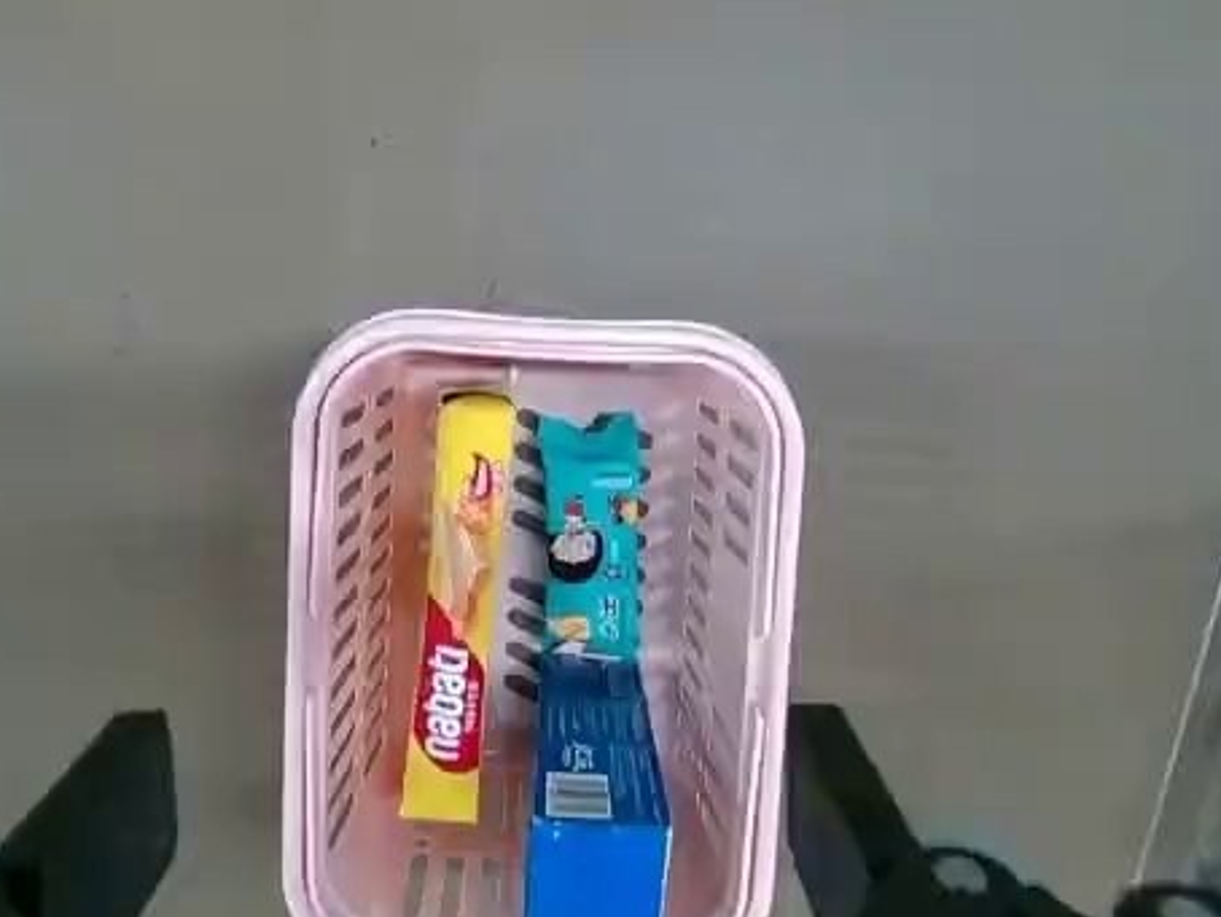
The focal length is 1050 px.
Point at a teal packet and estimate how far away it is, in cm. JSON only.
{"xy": [587, 461], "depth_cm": 52.5}
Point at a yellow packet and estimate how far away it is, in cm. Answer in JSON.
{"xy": [474, 428], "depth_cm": 46.0}
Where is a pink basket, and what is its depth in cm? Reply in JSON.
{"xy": [396, 899], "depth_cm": 45.7}
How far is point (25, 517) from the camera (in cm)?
55.9
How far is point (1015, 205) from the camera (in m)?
0.548
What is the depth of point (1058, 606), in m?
0.565
